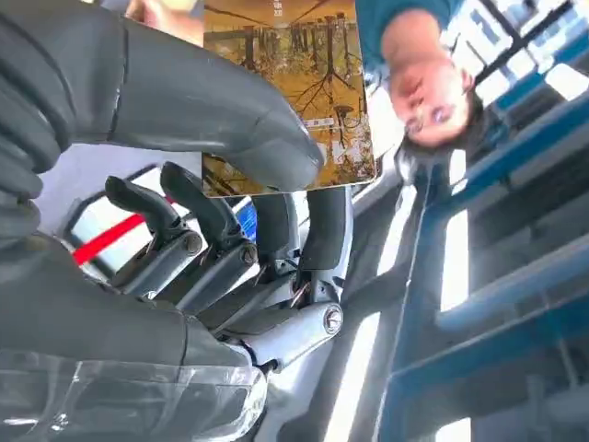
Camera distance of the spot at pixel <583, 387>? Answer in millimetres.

1902 mm

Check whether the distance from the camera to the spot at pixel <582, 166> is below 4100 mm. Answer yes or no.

yes

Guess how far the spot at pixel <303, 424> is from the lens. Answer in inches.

137.8 in

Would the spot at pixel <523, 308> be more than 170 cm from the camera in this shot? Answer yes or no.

yes

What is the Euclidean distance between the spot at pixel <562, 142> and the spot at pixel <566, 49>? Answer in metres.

1.108 m

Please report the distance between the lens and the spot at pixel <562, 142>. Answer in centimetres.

365.5 cm

